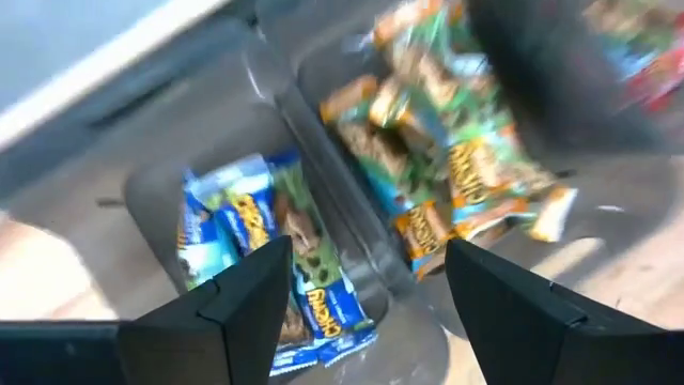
The Euclidean distance from the blue-wrapped granola bars located at (241, 231) to pixel (553, 65) measures 0.204m.
The depth at pixel (420, 273) is 0.221m.
In this image, the depth of pixel (232, 189) is roughly 0.205m.
Pixel (213, 44) and pixel (420, 273) sit about 0.200m from each other.
Pixel (232, 189) lies at a distance from pixel (368, 354) of about 0.140m.
Going straight from pixel (233, 249) to pixel (597, 40) covers 0.224m.
